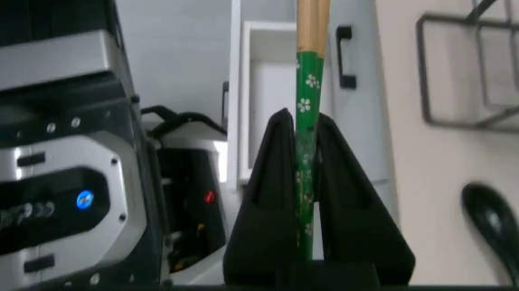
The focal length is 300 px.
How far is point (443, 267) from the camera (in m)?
0.250
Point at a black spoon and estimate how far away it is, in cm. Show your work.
Pixel: (485, 205)
Edge pixels: (486, 240), (517, 221)
Apparent size = √((517 - 486)² + (240 - 221)²) = 36 px
Actual size ≈ 3.0 cm
Distance = focal length · actual size / apparent size = 300 · 3.0 / 36 = 25.0 cm
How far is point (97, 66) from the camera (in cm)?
31.7
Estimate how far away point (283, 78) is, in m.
0.726
